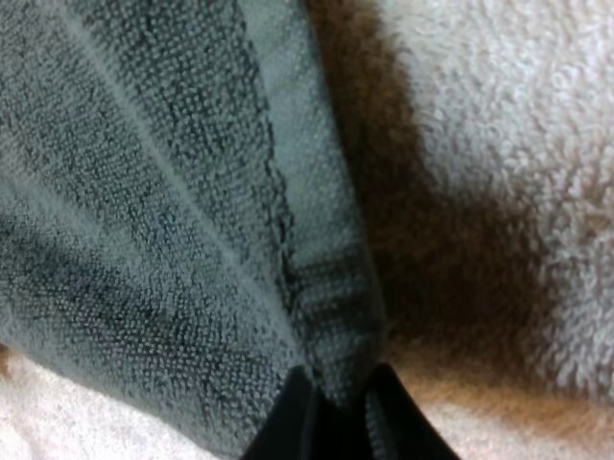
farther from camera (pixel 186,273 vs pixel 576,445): pixel 186,273
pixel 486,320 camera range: 4.9 inches
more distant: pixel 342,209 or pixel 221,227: pixel 221,227
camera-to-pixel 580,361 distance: 4.6 inches
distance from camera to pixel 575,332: 4.5 inches
